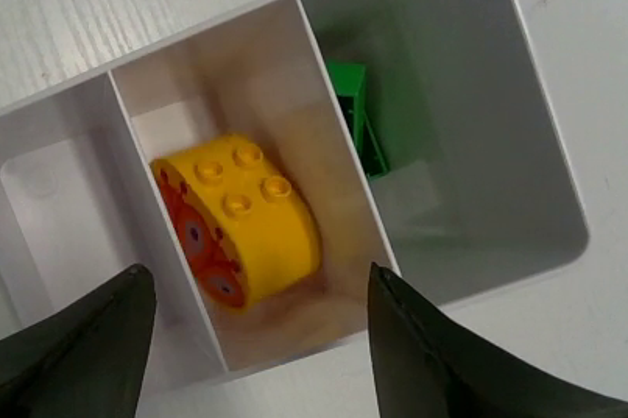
fingertips to the orange underside along approach axis (meters)	0.04
